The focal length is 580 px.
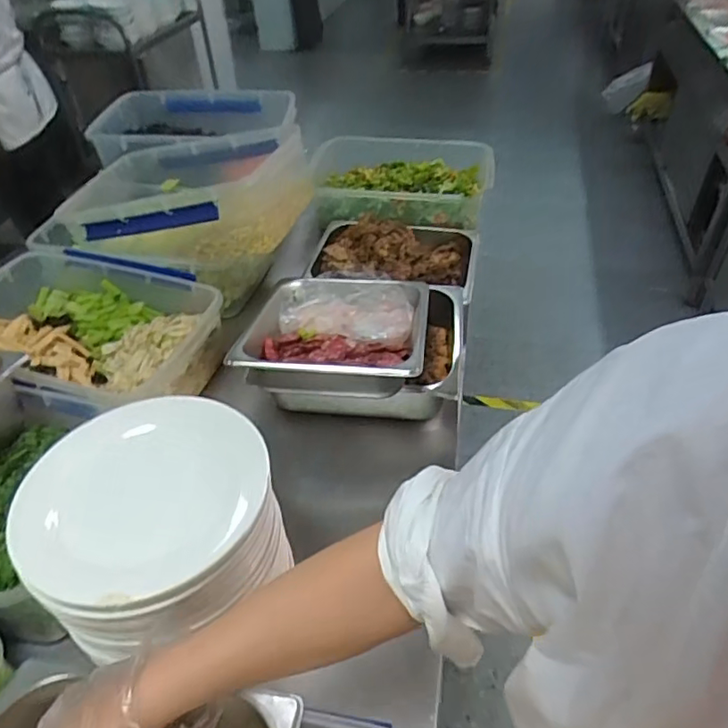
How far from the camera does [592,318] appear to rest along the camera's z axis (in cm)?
224.2

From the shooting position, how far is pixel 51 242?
46.46 inches

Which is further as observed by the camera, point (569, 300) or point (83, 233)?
point (569, 300)

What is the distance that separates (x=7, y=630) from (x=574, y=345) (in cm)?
194.4

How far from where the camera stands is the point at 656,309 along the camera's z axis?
7.783 feet

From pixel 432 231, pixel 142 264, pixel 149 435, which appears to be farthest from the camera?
pixel 432 231

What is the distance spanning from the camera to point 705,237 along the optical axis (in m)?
2.32

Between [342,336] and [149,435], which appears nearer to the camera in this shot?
[149,435]

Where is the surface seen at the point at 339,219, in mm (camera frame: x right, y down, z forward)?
(-54, -321, 1288)

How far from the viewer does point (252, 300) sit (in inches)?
48.30

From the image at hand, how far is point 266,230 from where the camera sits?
3.372ft

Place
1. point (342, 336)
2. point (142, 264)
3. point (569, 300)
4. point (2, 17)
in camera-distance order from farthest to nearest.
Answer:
point (569, 300) → point (2, 17) → point (142, 264) → point (342, 336)

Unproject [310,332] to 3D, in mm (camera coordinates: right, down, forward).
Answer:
(-90, -53, 973)

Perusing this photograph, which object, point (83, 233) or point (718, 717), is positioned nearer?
point (718, 717)

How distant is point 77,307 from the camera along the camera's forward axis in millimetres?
1137

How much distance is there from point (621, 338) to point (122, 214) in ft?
6.29

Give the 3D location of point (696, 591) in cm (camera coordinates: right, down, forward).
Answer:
(12.1, 8.3, 21.2)

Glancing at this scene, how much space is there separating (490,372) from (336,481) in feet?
4.44

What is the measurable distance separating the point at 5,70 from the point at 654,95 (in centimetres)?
229.7

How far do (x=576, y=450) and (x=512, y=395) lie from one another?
1986mm

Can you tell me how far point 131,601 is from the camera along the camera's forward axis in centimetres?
47.4

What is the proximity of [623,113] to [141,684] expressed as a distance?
8.314ft

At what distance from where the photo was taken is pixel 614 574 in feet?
0.77
